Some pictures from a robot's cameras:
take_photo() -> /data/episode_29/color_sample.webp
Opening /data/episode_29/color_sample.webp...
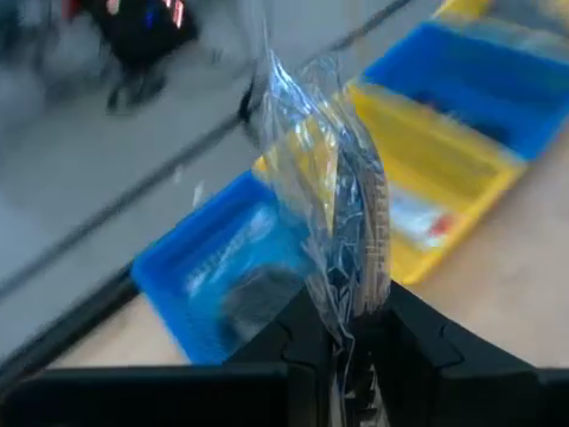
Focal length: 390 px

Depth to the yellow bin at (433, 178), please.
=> About 31 cm.
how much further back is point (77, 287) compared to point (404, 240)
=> About 129 cm.
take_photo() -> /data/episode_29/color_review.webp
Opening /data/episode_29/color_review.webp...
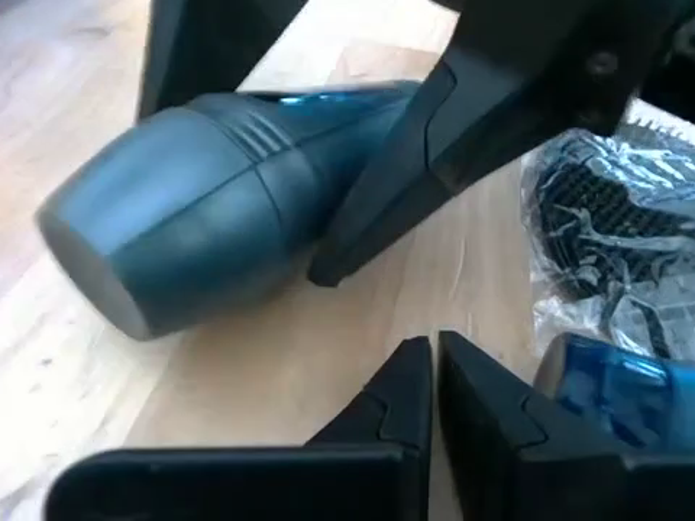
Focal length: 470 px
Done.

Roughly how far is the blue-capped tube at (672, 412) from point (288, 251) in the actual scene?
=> About 8 cm.
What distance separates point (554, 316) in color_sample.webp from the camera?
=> About 24 cm.
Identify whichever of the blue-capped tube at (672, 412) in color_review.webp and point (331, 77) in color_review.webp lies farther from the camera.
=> Point (331, 77) in color_review.webp.
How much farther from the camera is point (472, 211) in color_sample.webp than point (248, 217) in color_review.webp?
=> 14 cm.
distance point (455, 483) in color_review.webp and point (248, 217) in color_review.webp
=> About 7 cm.
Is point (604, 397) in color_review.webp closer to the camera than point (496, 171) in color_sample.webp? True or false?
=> True.
